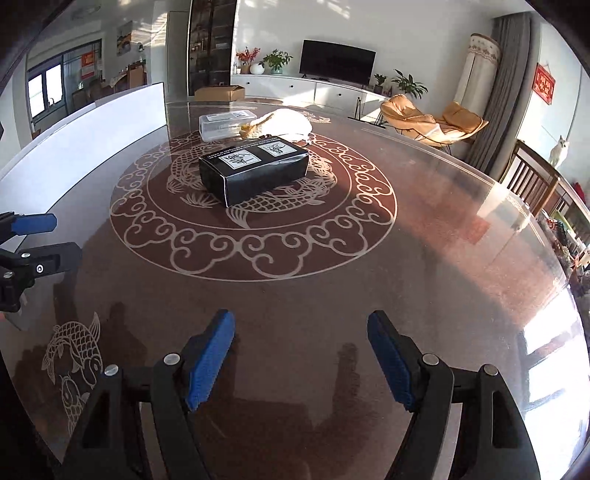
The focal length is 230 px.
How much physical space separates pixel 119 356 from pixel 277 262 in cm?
13.1

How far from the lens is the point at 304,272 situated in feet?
0.53

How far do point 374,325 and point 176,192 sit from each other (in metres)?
0.22

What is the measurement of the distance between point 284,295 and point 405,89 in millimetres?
2799

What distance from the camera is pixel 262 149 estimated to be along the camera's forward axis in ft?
0.70

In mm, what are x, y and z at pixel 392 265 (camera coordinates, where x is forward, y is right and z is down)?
(177, 77, 9)

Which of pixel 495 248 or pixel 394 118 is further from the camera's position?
pixel 394 118

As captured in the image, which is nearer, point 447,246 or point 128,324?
point 128,324

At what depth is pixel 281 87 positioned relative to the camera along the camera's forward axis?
7.239 ft

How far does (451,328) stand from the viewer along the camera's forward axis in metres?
0.14

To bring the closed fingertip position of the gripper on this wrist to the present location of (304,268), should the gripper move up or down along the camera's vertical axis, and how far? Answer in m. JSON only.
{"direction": "up", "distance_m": 0.026}

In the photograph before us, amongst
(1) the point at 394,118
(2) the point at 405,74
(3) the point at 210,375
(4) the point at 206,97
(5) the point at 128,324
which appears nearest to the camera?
(3) the point at 210,375

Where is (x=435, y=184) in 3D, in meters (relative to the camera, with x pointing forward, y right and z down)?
(0.304, 0.217, -0.111)

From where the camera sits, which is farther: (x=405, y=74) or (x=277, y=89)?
(x=277, y=89)

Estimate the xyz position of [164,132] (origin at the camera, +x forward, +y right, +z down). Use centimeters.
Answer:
(33.5, -26.0, -23.5)

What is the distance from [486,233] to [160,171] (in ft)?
1.46

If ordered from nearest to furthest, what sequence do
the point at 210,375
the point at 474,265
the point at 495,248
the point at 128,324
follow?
the point at 210,375 → the point at 128,324 → the point at 474,265 → the point at 495,248

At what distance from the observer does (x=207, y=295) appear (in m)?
0.14

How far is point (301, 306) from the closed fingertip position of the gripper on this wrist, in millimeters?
15

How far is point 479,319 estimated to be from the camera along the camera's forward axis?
0.484 feet

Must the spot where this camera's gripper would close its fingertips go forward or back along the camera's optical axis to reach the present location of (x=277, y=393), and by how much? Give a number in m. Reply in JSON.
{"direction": "back", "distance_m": 0.023}

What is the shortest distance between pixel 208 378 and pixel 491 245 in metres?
0.33

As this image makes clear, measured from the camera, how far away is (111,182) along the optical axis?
0.708 ft

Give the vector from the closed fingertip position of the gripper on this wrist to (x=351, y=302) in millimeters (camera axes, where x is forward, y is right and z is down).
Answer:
(21, 34, -4)

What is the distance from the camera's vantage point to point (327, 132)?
14.80 inches

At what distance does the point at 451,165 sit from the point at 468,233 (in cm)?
26.7

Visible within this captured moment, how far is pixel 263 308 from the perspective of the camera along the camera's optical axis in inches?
5.49
